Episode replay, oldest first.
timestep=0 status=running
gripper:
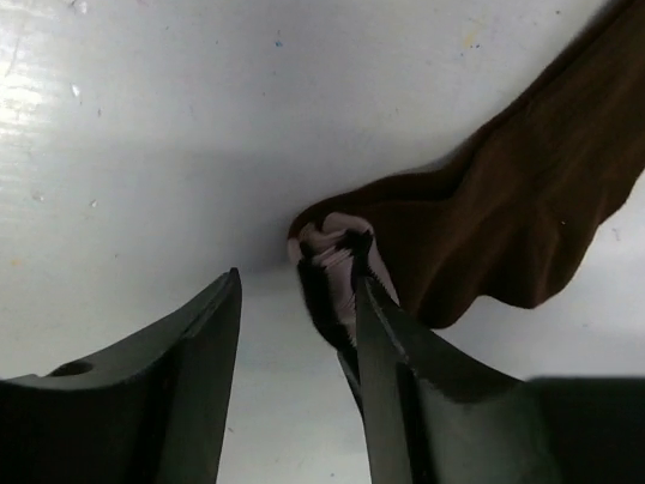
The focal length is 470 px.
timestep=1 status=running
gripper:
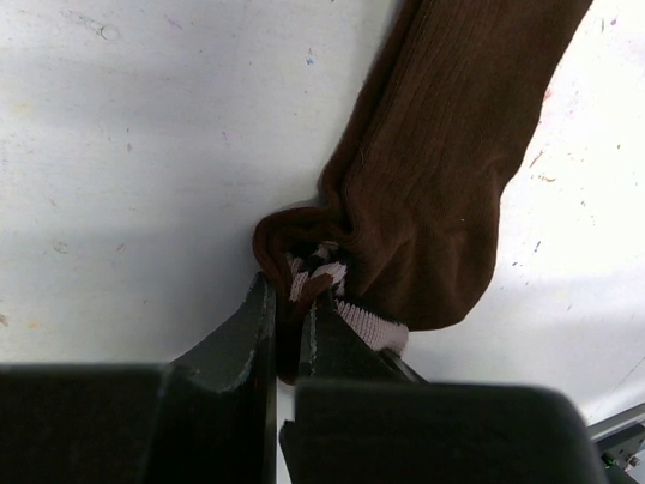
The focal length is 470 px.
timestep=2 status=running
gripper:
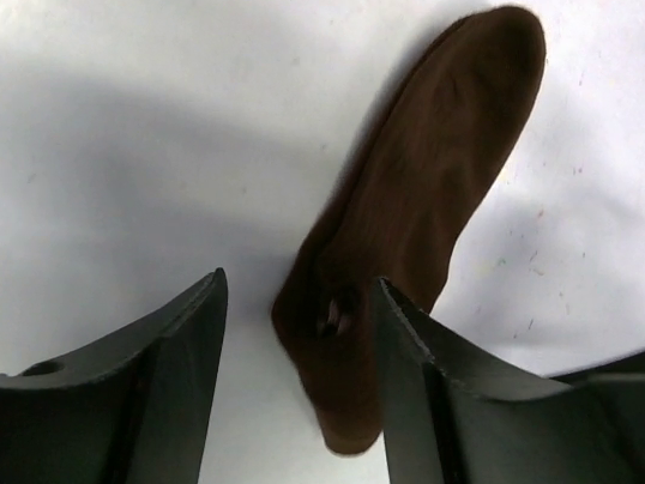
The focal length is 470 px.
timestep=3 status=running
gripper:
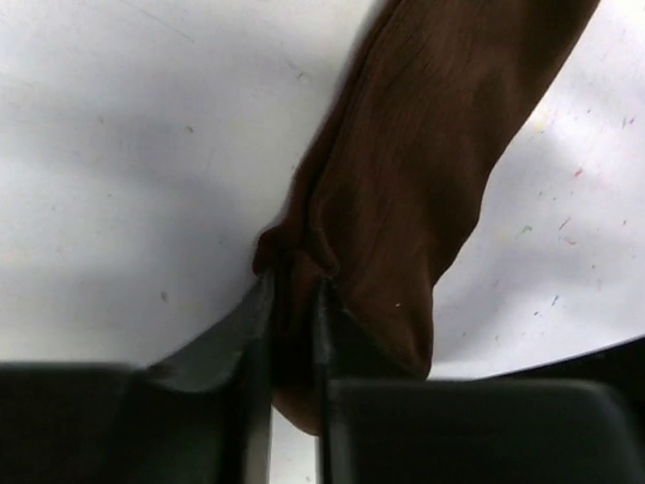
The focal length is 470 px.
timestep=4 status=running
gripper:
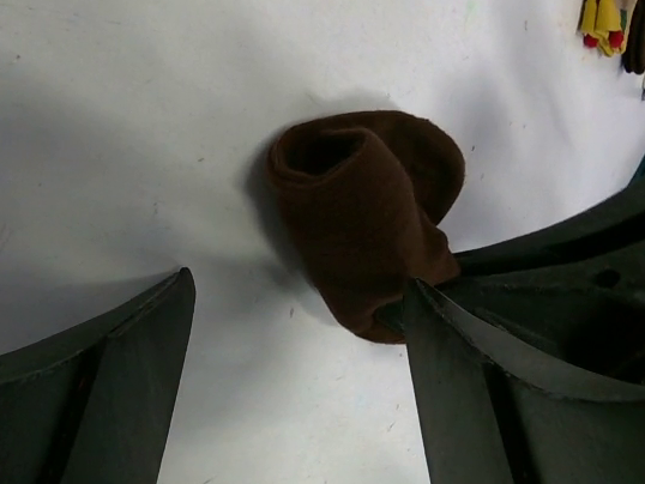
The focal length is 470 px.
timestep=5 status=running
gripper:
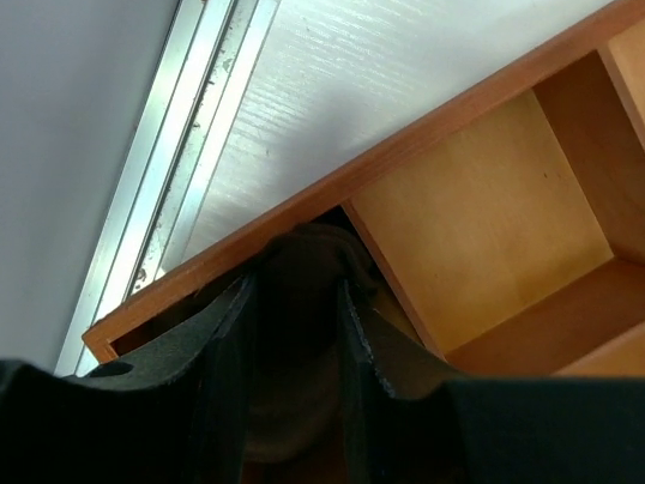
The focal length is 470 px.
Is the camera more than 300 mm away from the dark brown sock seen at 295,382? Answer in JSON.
{"answer": false}
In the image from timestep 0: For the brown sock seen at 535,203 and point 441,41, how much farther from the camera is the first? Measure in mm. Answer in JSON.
{"answer_mm": 45}
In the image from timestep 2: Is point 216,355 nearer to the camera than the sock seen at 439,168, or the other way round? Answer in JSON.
{"answer": "point 216,355"}
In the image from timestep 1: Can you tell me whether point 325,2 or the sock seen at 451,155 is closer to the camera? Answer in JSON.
{"answer": "point 325,2"}
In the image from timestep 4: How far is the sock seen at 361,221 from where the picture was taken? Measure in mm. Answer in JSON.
{"answer_mm": 151}
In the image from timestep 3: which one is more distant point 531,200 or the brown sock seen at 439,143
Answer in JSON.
{"answer": "point 531,200"}
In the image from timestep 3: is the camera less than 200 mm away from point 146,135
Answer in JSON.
{"answer": true}
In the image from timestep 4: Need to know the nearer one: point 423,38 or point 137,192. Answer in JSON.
{"answer": "point 137,192"}
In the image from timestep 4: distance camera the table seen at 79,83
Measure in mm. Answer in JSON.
{"answer_mm": 112}
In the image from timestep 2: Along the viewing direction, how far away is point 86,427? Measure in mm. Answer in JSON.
{"answer_mm": 59}
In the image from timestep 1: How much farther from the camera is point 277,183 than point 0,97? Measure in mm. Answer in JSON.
{"answer_mm": 45}
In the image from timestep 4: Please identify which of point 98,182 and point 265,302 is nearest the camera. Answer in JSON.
{"answer": "point 98,182"}
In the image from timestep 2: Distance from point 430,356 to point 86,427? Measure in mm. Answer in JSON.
{"answer_mm": 55}
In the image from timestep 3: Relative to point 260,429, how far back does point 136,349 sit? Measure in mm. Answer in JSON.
{"answer_mm": 47}
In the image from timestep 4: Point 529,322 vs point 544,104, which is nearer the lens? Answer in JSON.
{"answer": "point 529,322"}
